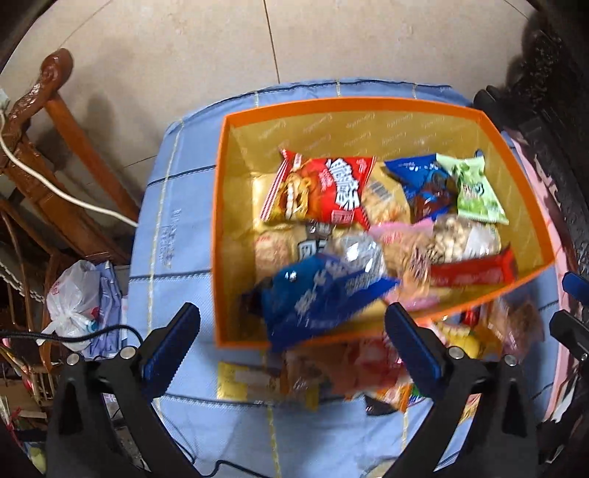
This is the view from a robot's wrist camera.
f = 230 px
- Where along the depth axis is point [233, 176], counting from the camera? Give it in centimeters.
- 20.8 centimeters.
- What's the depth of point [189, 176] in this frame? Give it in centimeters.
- 31.5 centimeters.
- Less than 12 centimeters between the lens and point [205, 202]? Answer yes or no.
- No.
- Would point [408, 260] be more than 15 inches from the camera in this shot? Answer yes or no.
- No.
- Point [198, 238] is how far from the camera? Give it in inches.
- 10.9 inches.
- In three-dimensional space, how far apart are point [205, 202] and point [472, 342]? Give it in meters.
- 0.364 meters.
